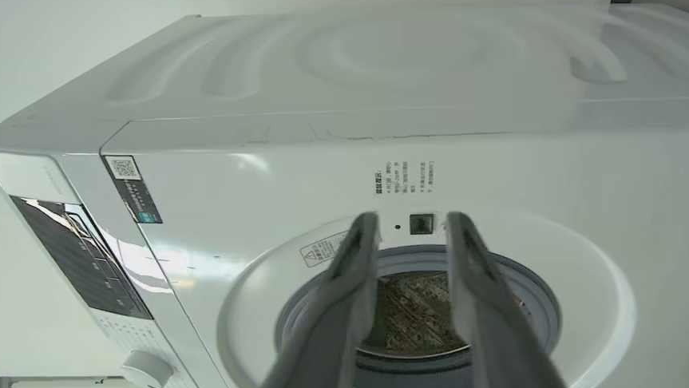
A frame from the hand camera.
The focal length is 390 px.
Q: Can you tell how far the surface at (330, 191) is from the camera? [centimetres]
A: 32.4cm
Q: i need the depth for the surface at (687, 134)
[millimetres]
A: 269mm
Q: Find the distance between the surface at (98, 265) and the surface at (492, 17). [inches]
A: 25.3in
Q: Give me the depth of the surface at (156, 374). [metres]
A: 0.498m
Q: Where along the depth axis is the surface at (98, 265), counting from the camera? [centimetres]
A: 41.4cm
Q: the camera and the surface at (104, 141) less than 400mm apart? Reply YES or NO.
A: YES
